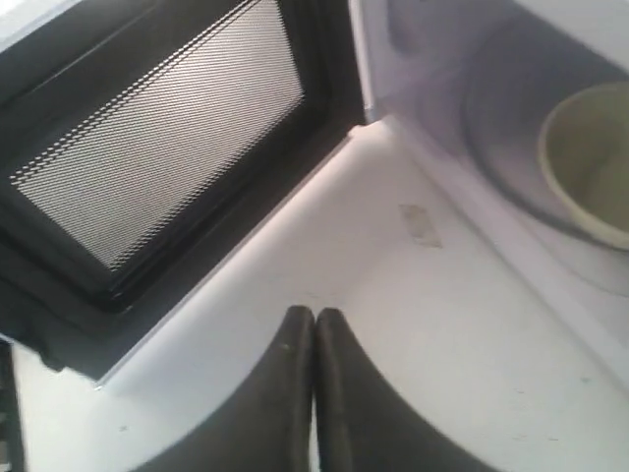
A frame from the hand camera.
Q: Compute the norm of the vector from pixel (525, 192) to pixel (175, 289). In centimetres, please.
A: Around 30.1 centimetres
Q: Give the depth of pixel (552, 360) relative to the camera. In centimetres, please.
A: Around 33.4 centimetres
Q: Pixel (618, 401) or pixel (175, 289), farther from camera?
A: Pixel (175, 289)
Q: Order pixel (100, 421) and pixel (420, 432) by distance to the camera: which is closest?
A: Pixel (420, 432)
